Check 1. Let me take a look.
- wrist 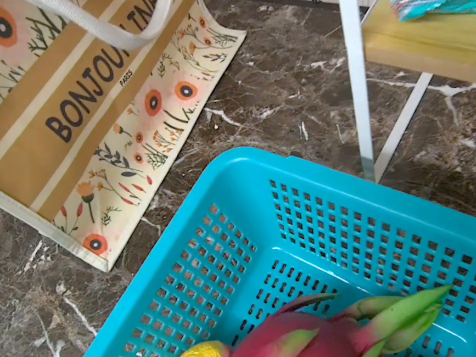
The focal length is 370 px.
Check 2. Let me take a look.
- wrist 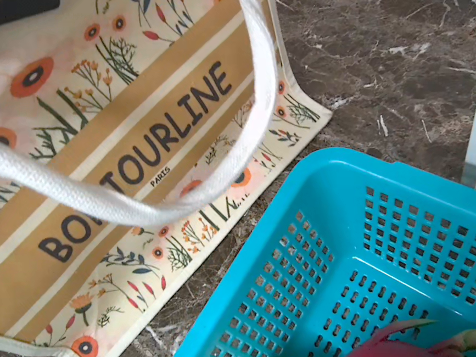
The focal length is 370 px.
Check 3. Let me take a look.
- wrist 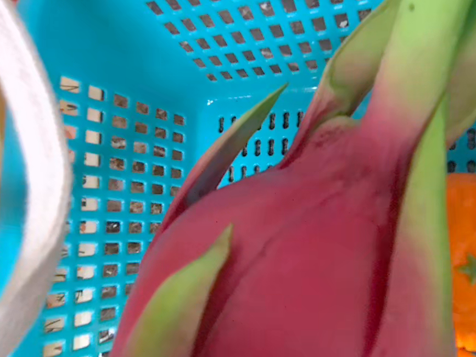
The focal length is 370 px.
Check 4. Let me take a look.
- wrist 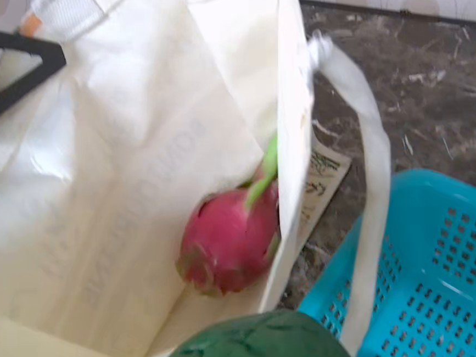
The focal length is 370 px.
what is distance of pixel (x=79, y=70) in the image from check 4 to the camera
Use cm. around 30.6cm
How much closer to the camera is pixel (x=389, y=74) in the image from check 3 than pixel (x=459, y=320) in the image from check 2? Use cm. 18.3cm
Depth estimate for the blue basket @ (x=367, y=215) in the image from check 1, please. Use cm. around 25.1cm
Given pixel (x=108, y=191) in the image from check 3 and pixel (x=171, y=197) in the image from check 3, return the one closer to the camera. pixel (x=108, y=191) in the image from check 3
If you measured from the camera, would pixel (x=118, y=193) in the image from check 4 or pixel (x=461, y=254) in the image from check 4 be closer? pixel (x=461, y=254) in the image from check 4
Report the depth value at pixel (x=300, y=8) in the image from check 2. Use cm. around 51.6cm
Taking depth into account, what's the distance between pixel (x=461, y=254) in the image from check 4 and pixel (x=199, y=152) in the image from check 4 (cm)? around 26.4cm
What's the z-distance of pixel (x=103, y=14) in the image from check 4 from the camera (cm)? around 28.5cm
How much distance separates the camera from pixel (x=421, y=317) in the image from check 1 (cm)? around 25.2cm
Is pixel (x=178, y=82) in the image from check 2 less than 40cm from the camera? yep
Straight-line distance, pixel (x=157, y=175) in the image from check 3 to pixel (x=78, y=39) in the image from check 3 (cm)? around 7.8cm
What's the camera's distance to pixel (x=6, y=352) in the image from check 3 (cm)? around 11.1cm
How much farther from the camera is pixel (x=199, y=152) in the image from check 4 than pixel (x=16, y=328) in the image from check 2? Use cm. 9.1cm
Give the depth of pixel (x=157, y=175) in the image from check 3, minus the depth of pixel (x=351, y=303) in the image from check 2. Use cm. -7.5cm
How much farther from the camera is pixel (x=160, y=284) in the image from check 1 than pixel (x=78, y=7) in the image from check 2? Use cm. 4.9cm
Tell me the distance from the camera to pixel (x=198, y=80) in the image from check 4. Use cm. around 35.1cm
